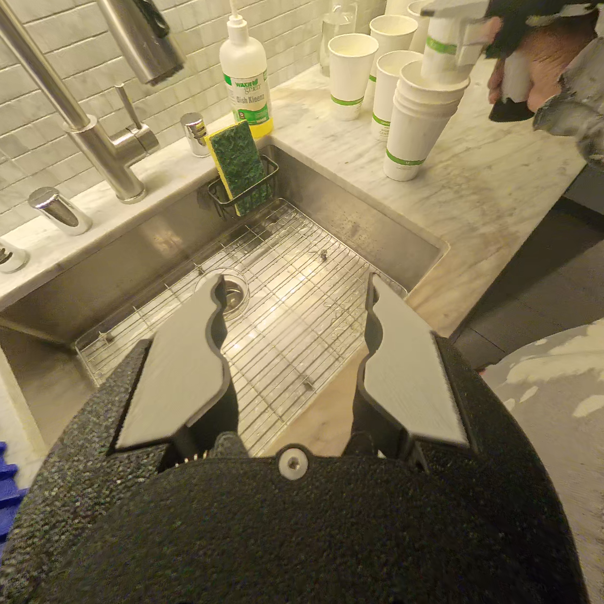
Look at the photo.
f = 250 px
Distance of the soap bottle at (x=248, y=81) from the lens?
about 0.433 m
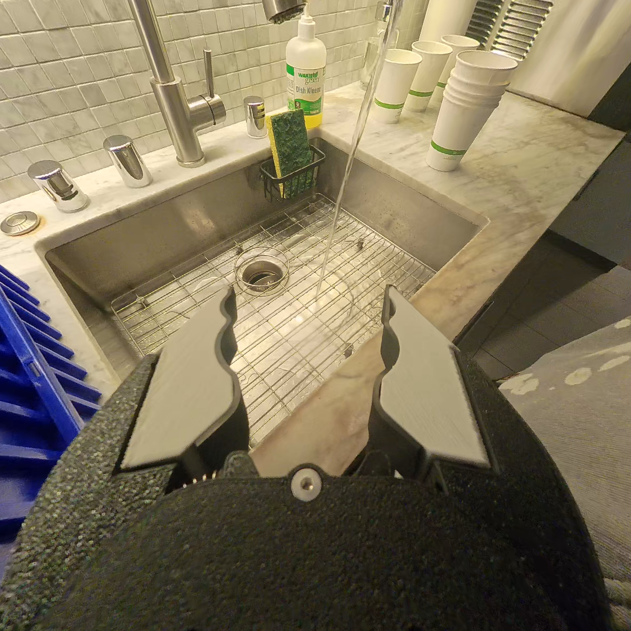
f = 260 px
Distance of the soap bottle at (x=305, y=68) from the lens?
about 0.501 m
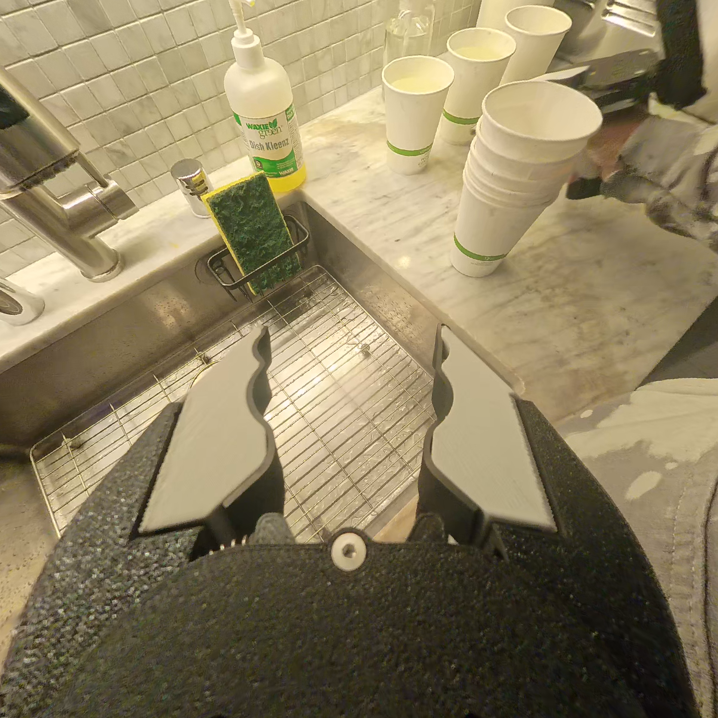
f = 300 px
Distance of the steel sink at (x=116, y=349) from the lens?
about 0.451 m
